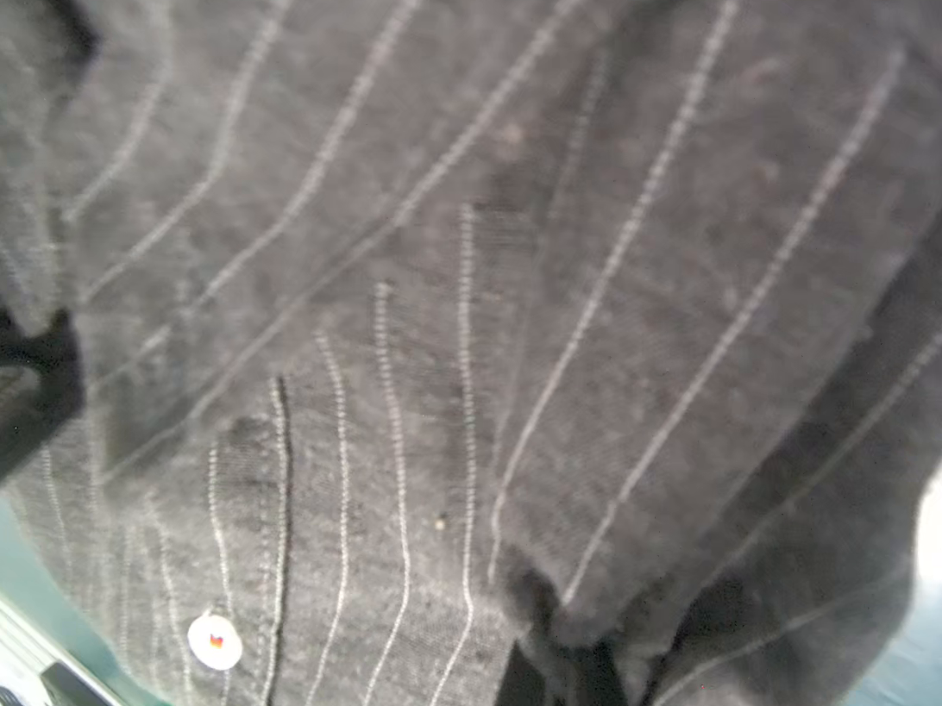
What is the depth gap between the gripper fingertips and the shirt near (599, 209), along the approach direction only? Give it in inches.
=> 0.2 inches
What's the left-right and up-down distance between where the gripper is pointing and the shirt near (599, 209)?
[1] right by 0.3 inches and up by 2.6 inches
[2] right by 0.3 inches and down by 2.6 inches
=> [1]
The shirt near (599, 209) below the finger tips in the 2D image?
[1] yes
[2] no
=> [2]
